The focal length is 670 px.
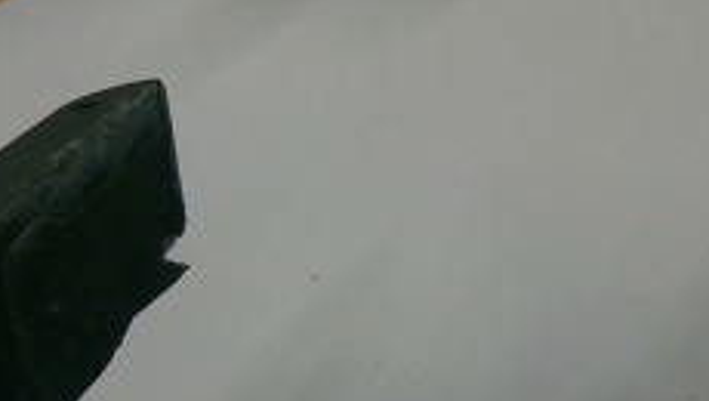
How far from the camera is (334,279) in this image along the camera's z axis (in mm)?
184

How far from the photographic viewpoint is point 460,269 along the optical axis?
172 millimetres

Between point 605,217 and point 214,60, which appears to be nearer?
point 605,217

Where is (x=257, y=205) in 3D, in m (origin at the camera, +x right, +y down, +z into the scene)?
(-0.029, 0.001, 0.214)

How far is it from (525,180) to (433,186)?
27 millimetres

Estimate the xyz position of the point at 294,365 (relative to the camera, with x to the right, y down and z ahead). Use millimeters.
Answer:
(-14, 39, 169)

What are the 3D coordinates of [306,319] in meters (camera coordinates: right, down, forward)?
(-0.011, 0.030, 0.177)

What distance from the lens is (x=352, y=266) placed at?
0.605 feet

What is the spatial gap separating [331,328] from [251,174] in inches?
2.89

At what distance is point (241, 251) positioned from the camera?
20.2 centimetres

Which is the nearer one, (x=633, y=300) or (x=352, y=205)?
(x=633, y=300)

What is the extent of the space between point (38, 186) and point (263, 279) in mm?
121

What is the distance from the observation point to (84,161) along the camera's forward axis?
0.08 meters

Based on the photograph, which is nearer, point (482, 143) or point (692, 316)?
point (692, 316)

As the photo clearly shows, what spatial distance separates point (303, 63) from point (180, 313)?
0.381 ft

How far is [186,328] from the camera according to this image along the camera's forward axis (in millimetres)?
188

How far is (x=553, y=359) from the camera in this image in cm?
14.7

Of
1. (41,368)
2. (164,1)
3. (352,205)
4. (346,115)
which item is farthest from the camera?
(164,1)

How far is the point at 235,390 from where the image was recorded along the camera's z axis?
169 mm

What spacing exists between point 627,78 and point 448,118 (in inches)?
2.32

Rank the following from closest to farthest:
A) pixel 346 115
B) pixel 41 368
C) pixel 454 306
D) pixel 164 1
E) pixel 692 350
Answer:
pixel 41 368, pixel 692 350, pixel 454 306, pixel 346 115, pixel 164 1

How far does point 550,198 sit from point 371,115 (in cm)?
7.6

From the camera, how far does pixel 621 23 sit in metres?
0.22
